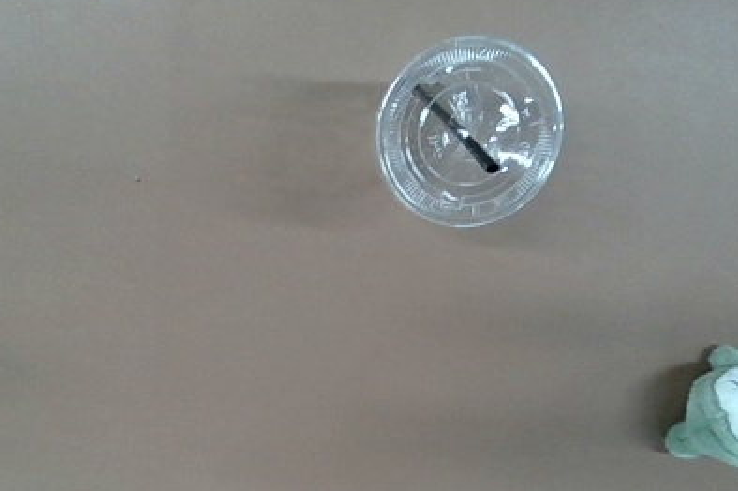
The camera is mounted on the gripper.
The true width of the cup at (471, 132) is 0.099 meters.
